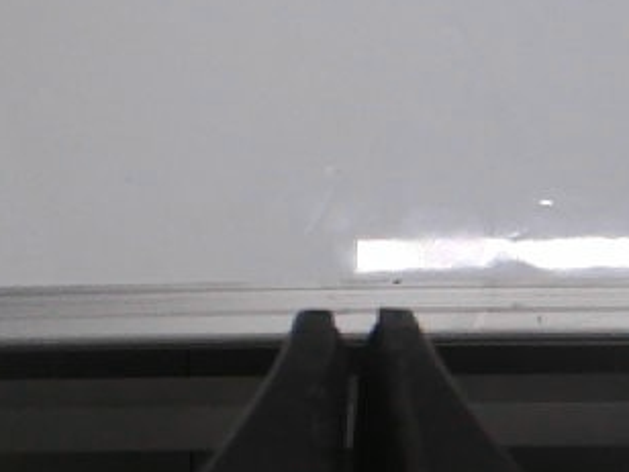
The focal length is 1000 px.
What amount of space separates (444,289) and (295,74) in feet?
0.30

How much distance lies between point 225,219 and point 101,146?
1.97 inches

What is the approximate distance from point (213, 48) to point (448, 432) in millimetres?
281

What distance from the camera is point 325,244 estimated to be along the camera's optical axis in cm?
34.8

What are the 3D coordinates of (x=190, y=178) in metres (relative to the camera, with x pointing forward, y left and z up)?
(0.349, 0.043, 0.020)

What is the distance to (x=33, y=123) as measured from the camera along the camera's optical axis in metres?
0.35

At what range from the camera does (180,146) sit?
13.77 inches

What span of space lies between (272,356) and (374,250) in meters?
0.05

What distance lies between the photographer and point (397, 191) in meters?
0.35

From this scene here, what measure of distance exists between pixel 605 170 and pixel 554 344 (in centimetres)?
6.3

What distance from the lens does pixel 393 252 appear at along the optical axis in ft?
1.14

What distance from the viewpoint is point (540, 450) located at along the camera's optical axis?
15.97 inches

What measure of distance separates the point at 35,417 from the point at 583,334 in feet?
0.65

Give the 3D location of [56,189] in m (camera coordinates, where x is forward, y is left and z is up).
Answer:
(0.348, 0.088, 0.016)

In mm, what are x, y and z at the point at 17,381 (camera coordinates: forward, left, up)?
(373, 105, -50)

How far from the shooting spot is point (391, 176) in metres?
0.35

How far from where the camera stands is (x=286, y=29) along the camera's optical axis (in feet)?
1.16

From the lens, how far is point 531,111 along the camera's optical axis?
0.35 m
